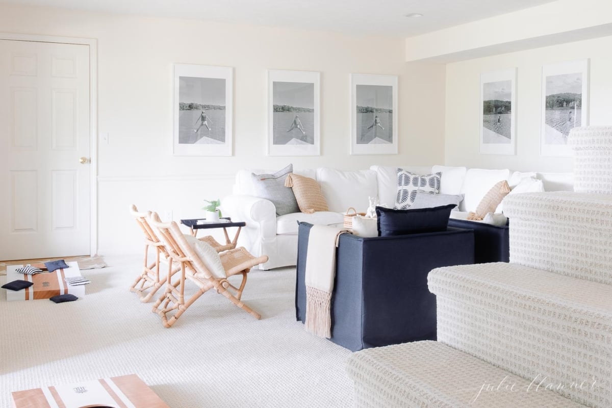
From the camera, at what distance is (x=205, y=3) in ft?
19.6

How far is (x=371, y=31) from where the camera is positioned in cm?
741

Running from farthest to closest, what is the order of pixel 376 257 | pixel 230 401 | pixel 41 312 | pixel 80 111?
pixel 80 111, pixel 41 312, pixel 376 257, pixel 230 401

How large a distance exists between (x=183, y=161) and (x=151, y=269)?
205 cm

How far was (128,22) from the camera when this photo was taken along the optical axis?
6.46 metres

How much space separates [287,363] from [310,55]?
4.98 metres

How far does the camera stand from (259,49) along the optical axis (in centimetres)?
712

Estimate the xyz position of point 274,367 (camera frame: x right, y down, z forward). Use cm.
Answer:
(-17, 89, 319)

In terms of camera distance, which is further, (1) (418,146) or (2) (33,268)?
(1) (418,146)

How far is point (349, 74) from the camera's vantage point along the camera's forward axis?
764 centimetres

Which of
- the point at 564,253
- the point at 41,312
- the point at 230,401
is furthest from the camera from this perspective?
the point at 41,312

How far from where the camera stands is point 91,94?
20.9ft

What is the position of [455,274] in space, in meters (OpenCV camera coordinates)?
(0.43, 0.20, 1.71)

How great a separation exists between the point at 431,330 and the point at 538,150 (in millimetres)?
4077

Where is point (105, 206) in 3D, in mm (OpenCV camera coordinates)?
(-2204, 25, 6477)

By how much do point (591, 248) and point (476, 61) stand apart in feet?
21.6

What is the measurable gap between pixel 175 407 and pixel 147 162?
4.37m

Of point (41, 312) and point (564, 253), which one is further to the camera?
point (41, 312)

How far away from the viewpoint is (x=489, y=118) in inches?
296

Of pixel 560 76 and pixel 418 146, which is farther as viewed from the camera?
pixel 418 146

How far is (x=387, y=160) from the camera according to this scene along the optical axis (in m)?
8.01

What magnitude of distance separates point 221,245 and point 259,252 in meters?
0.86

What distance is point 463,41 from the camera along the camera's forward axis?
22.9ft
